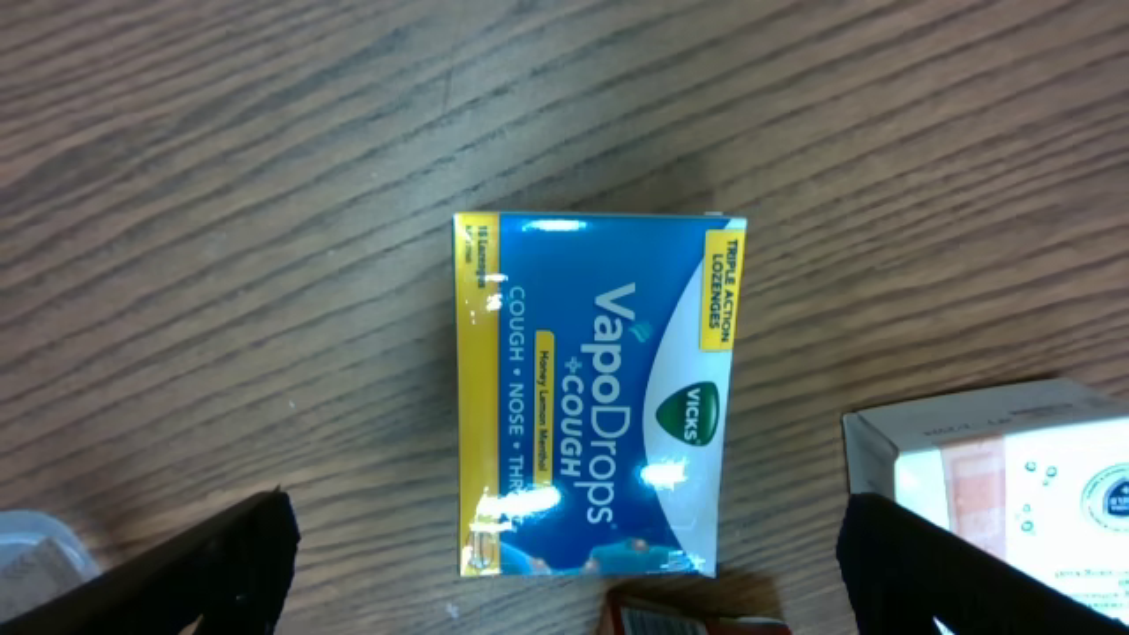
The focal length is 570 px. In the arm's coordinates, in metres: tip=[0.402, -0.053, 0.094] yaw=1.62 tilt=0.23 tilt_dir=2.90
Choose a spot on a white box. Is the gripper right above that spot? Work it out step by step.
White box: at (1001, 459)
Spot straight below the gripper: (544, 387)
Error right in the image ≈ 0.133 m
Error up in the image ≈ -0.022 m
Image right, in the arm's axes = (cos(yaw), sin(yaw)) = (cos(1.62), sin(1.62)) = (-0.049, 0.999)
Image up, in the arm's axes = (-sin(yaw), cos(yaw)) = (-0.999, -0.049)
Move = error right * image right + error up * image up = 0.133 * (-0.049, 0.999) + (-0.022) * (-0.999, -0.049) = (0.015, 0.134) m
Goal = tip + move = (0.402, -0.053) + (0.015, 0.134) = (0.417, 0.081) m
Length of the move = sqrt(0.015^2 + 0.134^2) = 0.135 m
Lined up (within 0.02 m)? 0.135 >= 0.02, so no
